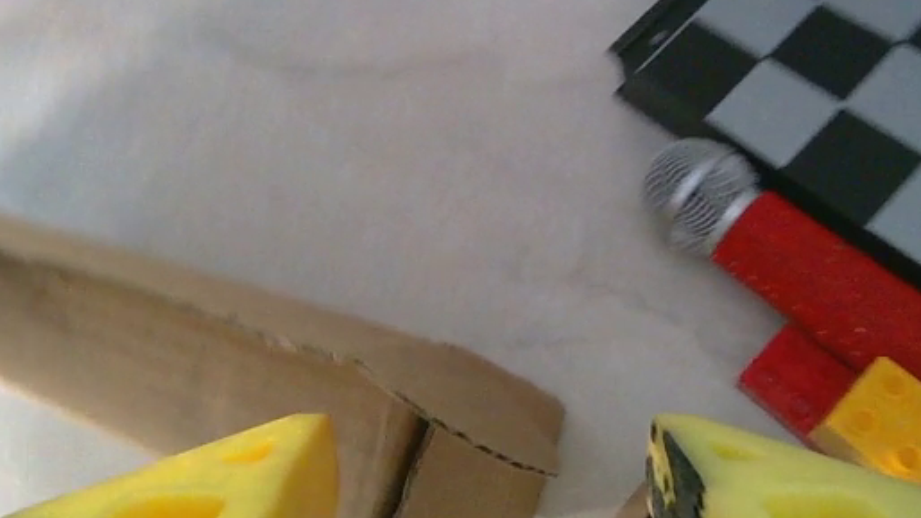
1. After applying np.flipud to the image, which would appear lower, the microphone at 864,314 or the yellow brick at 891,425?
The microphone
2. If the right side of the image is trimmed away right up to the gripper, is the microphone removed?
Yes
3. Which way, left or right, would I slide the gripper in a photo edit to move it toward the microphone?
Right
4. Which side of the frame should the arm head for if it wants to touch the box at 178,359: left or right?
Left
